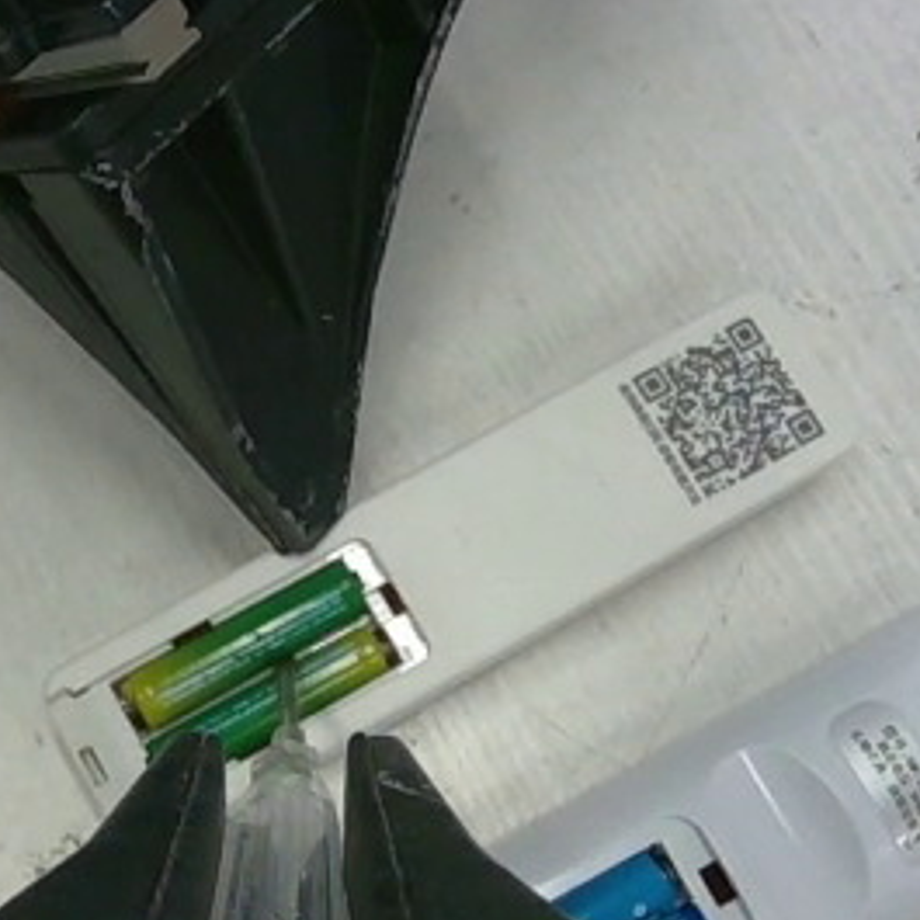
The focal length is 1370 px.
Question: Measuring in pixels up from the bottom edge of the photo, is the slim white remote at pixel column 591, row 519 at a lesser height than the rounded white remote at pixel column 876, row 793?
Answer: No

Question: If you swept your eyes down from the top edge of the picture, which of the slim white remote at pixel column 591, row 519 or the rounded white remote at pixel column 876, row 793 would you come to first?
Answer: The slim white remote

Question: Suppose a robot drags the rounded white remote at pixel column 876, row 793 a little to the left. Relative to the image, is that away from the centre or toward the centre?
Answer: Toward the centre

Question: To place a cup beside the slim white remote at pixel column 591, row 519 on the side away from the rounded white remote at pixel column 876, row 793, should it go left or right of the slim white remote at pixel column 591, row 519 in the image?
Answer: Left

